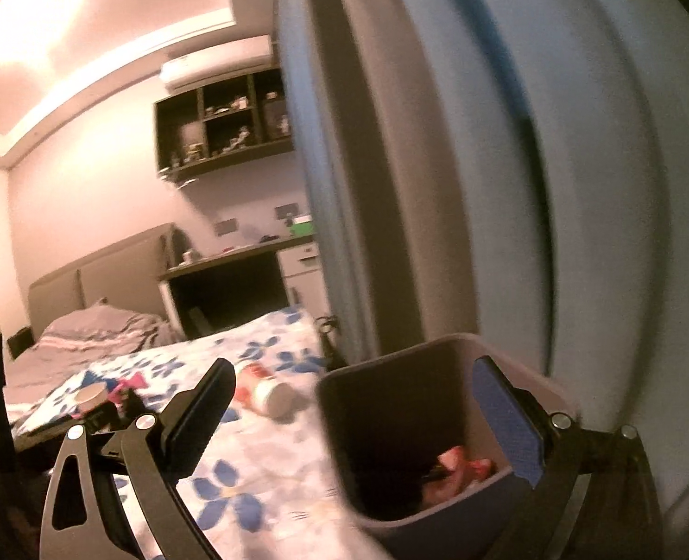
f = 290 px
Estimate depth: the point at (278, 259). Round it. 153 centimeters.
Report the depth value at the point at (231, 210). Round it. 190 centimeters.
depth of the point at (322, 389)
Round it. 33 centimeters.
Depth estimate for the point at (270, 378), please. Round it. 35 centimeters.
